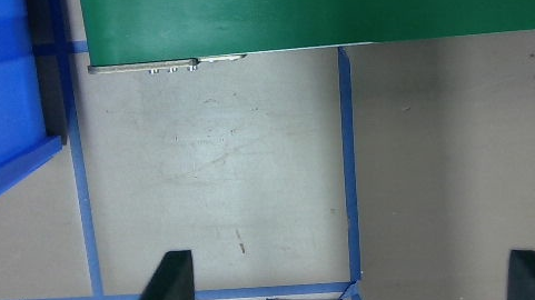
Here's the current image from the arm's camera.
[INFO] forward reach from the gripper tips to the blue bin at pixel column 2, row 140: 22 centimeters
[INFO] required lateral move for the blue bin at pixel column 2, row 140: left
